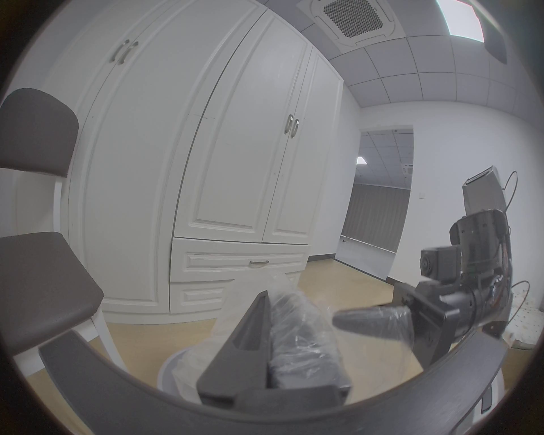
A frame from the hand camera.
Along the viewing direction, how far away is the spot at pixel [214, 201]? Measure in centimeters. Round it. Depth: 53 centimeters.
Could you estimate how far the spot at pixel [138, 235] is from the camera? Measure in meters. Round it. About 0.39 meters.
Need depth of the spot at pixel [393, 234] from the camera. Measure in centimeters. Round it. Depth: 412 centimeters.
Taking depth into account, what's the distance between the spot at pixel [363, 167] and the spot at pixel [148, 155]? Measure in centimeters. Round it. They're about 567 centimeters apart.
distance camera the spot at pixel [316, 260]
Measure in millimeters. 2117 millimeters, roughly.
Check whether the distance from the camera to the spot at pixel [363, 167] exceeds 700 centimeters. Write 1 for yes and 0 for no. 0
